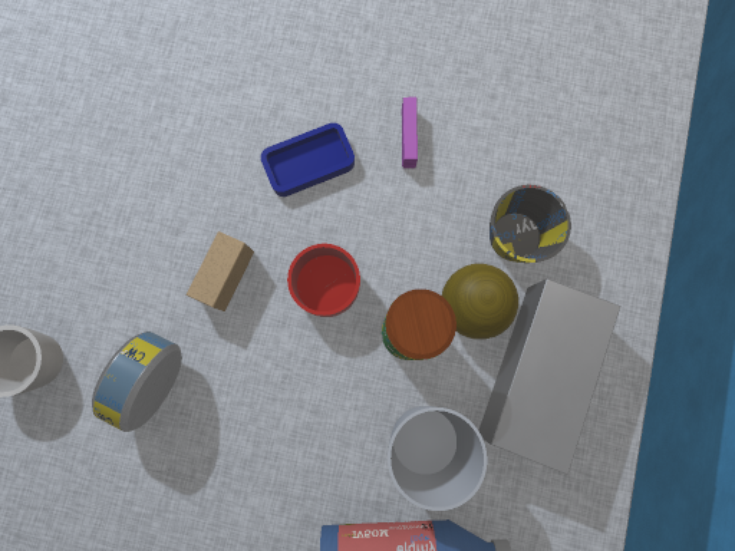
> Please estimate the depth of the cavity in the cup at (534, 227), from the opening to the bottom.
5.1 centimeters.
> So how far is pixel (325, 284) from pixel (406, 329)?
15.4 centimeters.
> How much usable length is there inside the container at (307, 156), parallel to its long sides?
7.8 centimeters.
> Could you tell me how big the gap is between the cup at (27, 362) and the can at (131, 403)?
6.6 centimeters.
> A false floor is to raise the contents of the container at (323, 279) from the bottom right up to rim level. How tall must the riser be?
3.5 centimeters.
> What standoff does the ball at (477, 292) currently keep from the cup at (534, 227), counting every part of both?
1.4 centimeters.
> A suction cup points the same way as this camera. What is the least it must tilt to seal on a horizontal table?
9 degrees.
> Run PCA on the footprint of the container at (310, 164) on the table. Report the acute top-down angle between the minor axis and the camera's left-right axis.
68 degrees.
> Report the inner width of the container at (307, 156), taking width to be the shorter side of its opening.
3.8 centimeters.
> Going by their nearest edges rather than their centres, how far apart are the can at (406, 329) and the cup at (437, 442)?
3.8 centimeters.
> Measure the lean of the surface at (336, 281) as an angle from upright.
90 degrees.
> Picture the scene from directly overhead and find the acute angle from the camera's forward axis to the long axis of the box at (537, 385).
22 degrees.
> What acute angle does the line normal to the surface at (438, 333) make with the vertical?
0 degrees.
